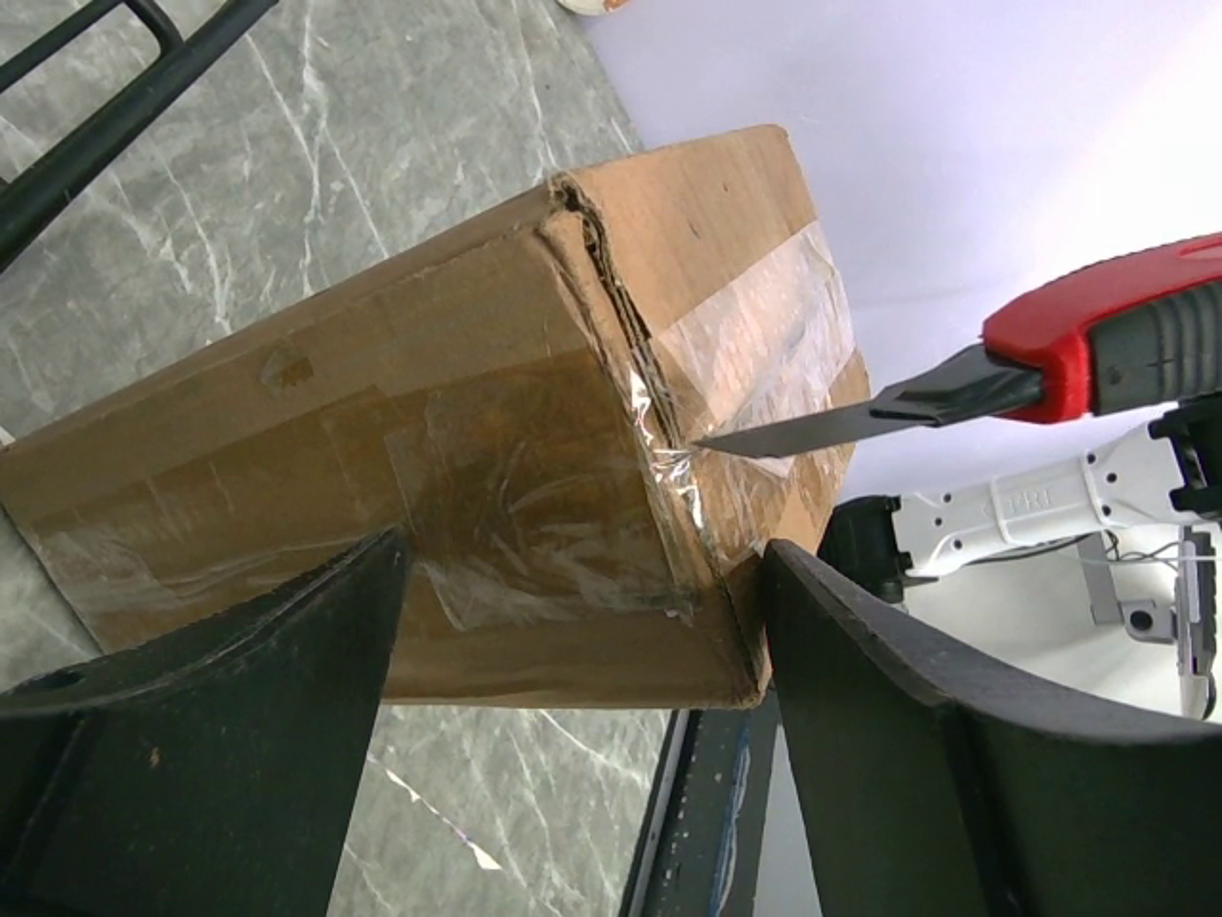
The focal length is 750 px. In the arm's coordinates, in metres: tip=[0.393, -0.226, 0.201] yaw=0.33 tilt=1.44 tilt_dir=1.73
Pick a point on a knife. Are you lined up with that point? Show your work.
Knife: at (1089, 354)
Spot straight below the gripper: (578, 552)
Error right in the picture ≈ -0.003 m
Error up in the picture ≈ 0.007 m
Picture right, in the arm's axes = (cos(yaw), sin(yaw)) = (cos(0.33), sin(0.33)) = (0.946, 0.324)
Picture up, in the arm's axes = (-sin(yaw), cos(yaw)) = (-0.324, 0.946)
Move = error right · picture right + error up · picture up = -0.003 · (0.946, 0.324) + 0.007 · (-0.324, 0.946) = (-0.005, 0.006) m
Target = tip + move = (0.393, -0.226) + (-0.005, 0.006) = (0.388, -0.220) m
Distance to move = √((-0.005)² + 0.006²) = 0.008 m
Lined up (within 0.02 m)? 0.008 < 0.02, so yes
